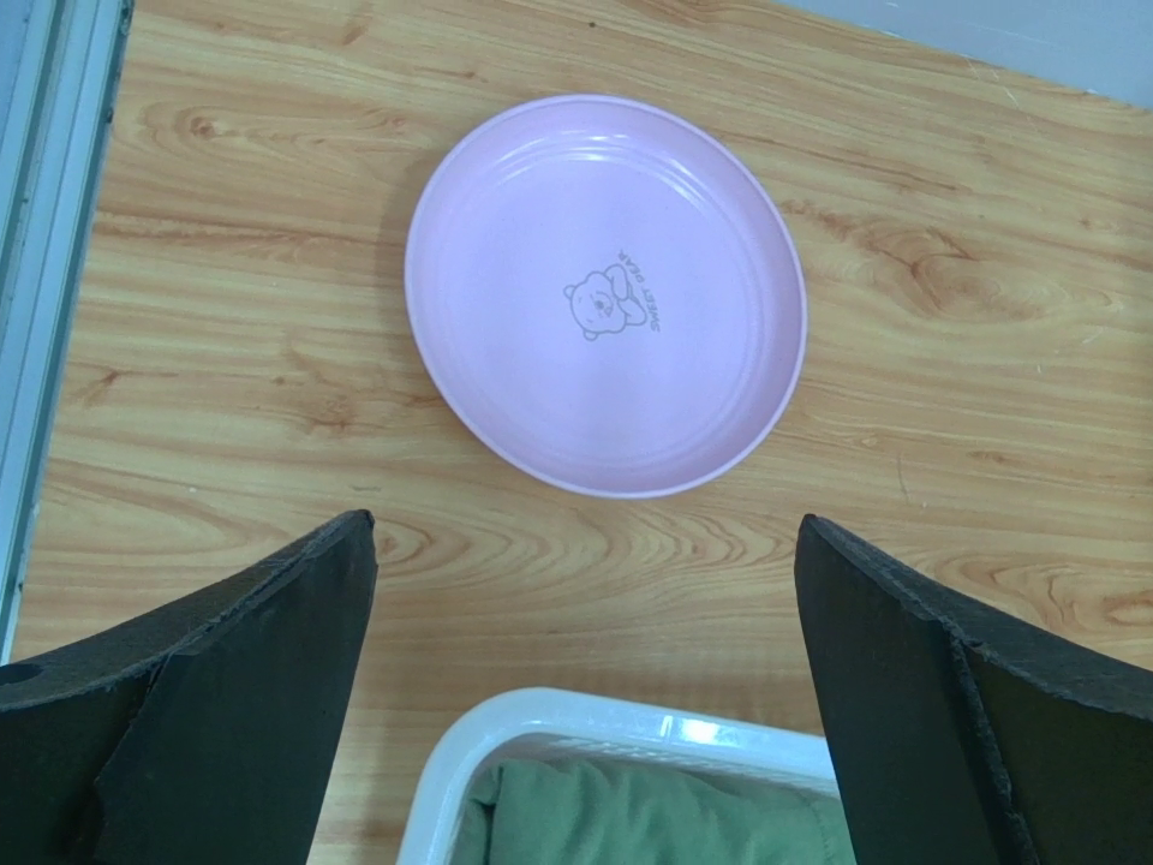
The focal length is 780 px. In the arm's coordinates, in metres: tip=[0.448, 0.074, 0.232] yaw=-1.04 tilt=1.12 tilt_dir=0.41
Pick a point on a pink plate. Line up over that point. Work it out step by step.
Pink plate: pixel (607, 292)
Going straight down, the gripper lands at: (463, 587)
Offset right in the image ≈ 0.062 m
Offset up in the image ≈ 0.146 m
Image right, in the arm's axes = (cos(yaw), sin(yaw)) = (cos(-1.04), sin(-1.04)) = (0.506, -0.862)
Image up, in the arm's axes = (-sin(yaw), cos(yaw)) = (0.862, 0.506)
Move = offset right · image right + offset up · image up = 0.062 · (0.506, -0.862) + 0.146 · (0.862, 0.506) = (0.157, 0.020) m
Target = tip + move = (0.448, 0.074) + (0.157, 0.020) = (0.605, 0.094) m
Distance to move = √(0.157² + 0.020²) = 0.158 m
Lined up already (within 0.02 m)? 0.158 ≥ 0.02, so no
